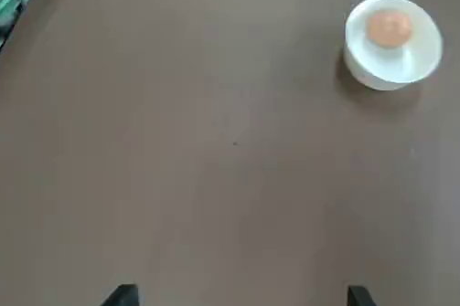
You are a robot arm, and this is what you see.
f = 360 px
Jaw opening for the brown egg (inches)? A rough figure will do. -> 2 in
